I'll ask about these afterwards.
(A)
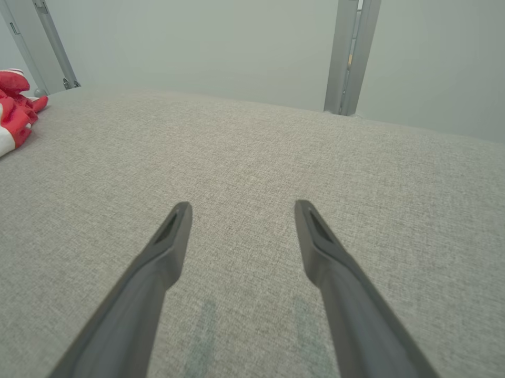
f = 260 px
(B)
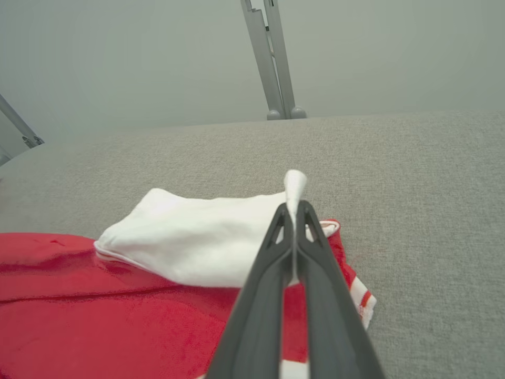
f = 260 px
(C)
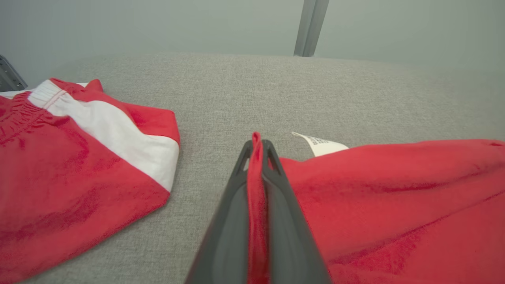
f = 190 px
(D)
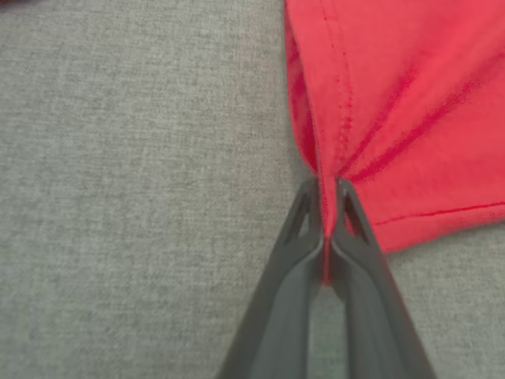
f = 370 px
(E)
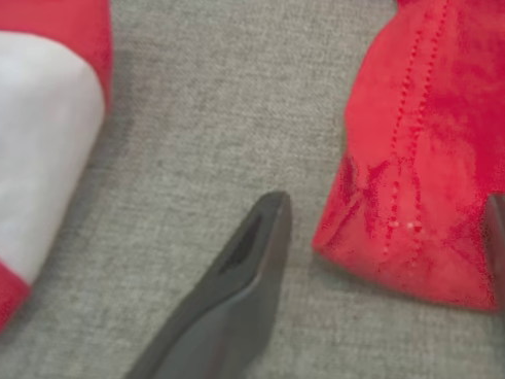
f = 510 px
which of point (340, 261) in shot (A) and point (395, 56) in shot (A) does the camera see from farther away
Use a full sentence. Of point (340, 261) in shot (A) and point (395, 56) in shot (A), the one farther from the camera is point (395, 56) in shot (A).
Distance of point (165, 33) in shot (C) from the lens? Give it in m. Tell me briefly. Point (165, 33) in shot (C) is at a depth of 0.571m.
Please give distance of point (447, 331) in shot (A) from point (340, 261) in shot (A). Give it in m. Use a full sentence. From point (447, 331) in shot (A) to point (340, 261) in shot (A) it is 0.096m.
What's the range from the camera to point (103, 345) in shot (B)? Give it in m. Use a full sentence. Point (103, 345) in shot (B) has a depth from the camera of 0.187m.
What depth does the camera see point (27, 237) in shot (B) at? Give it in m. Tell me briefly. Measured from the camera, point (27, 237) in shot (B) is 0.245m away.
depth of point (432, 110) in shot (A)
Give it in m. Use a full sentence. The image puts point (432, 110) in shot (A) at a depth of 0.548m.
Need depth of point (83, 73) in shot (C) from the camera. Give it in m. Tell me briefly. Point (83, 73) in shot (C) appears at a camera distance of 0.281m.
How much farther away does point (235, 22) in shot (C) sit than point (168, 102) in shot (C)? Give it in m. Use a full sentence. The range offset of point (235, 22) in shot (C) beyond point (168, 102) in shot (C) is 0.339m.
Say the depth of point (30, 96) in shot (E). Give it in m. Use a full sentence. Relative to the camera, point (30, 96) in shot (E) sits at a depth of 0.094m.
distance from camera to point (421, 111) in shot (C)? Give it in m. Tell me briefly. The depth of point (421, 111) in shot (C) is 0.235m.
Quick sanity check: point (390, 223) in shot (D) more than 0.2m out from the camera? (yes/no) No
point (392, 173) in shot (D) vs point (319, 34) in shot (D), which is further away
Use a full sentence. Out of point (392, 173) in shot (D) and point (319, 34) in shot (D), the one further from the camera is point (319, 34) in shot (D).
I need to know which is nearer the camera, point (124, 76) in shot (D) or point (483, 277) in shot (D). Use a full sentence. Checking point (124, 76) in shot (D) against point (483, 277) in shot (D), the one with less depth is point (483, 277) in shot (D).
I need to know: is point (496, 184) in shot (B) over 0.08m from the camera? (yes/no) Yes
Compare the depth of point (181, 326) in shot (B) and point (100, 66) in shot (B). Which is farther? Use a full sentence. Between point (181, 326) in shot (B) and point (100, 66) in shot (B), the object deeper in the scene is point (100, 66) in shot (B).
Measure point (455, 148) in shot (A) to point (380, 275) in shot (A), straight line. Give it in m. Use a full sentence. Between point (455, 148) in shot (A) and point (380, 275) in shot (A), the distance is 0.198m.
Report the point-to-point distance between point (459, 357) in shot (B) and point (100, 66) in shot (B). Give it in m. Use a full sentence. The real-world distance between point (459, 357) in shot (B) and point (100, 66) in shot (B) is approximately 0.945m.
